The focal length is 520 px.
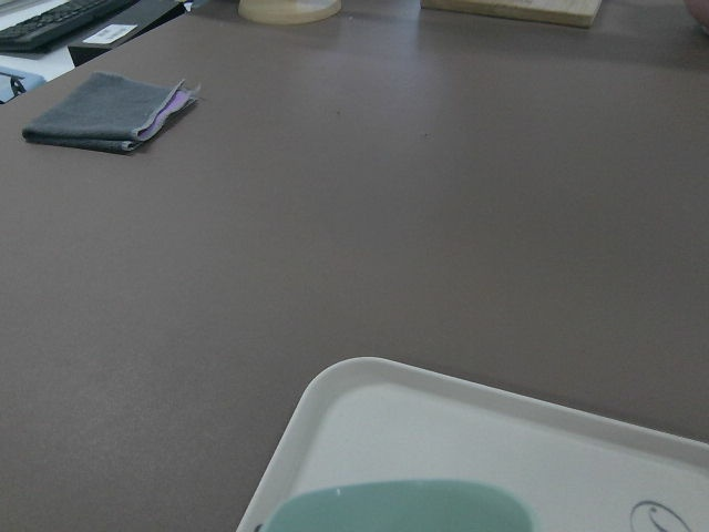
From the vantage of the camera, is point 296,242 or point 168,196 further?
point 168,196

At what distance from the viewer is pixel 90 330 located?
0.305 meters

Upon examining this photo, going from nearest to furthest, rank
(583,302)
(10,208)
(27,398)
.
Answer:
1. (27,398)
2. (583,302)
3. (10,208)

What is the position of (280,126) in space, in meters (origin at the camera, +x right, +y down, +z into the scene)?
(-0.070, -0.134, 0.486)

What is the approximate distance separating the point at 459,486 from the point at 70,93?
522mm

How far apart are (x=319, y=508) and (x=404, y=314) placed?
4.88 inches

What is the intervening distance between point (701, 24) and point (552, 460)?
24.77 inches

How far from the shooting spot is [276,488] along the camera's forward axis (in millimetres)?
227

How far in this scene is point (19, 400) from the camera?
27.1 centimetres

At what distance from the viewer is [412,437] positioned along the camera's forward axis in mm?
247

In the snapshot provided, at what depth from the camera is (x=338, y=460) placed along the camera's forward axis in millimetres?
240

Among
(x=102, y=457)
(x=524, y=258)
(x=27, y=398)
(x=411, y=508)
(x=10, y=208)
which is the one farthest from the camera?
(x=10, y=208)

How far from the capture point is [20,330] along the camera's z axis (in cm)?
30.6

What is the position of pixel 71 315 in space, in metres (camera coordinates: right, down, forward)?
(-0.173, 0.028, 0.315)

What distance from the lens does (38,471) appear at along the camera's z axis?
0.794 ft

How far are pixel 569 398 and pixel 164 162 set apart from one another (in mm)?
365

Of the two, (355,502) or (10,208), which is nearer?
(355,502)

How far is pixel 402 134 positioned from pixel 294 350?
0.258 metres

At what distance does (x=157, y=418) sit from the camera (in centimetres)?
26.2

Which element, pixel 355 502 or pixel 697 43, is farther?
pixel 697 43

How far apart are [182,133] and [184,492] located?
13.63 inches

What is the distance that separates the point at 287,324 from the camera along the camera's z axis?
306mm

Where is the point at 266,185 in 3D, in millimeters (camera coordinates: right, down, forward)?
(-71, -67, 414)
